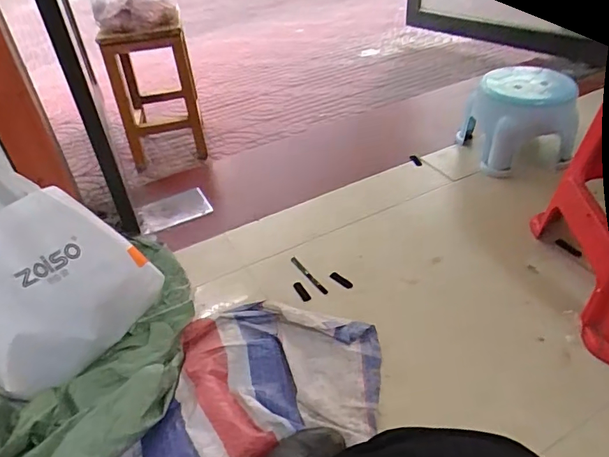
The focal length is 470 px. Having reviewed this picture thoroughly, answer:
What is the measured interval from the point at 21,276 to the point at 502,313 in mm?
821

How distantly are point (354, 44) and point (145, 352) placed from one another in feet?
6.504

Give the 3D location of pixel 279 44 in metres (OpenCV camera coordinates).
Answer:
(-0.121, -0.891, 2.270)

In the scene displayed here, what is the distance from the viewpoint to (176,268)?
3.182 ft

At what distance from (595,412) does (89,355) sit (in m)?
0.821

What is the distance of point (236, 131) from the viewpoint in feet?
5.148

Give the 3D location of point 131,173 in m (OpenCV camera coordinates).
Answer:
(-0.501, -0.158, 1.353)

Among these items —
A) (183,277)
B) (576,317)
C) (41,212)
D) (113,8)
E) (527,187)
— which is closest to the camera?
(41,212)

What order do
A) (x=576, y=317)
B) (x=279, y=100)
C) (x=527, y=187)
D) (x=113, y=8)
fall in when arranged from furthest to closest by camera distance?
(x=279, y=100) → (x=527, y=187) → (x=113, y=8) → (x=576, y=317)

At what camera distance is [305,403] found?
2.472 feet

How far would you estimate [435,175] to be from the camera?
1.277 meters

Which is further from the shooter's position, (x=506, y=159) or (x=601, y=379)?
(x=506, y=159)

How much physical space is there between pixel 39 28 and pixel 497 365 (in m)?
2.428

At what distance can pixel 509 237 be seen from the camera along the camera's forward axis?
1031 mm

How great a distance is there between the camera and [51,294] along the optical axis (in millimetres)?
739

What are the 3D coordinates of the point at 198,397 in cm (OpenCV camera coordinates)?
(-16.8, 26.8, 73.9)

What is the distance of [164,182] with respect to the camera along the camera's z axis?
51.54 inches

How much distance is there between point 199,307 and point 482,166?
33.43 inches

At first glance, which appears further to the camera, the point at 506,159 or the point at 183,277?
the point at 506,159

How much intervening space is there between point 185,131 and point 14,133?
699mm

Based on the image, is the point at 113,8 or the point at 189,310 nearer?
the point at 189,310

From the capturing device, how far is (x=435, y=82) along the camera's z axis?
2059mm

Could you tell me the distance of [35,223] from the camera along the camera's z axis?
2.418 feet
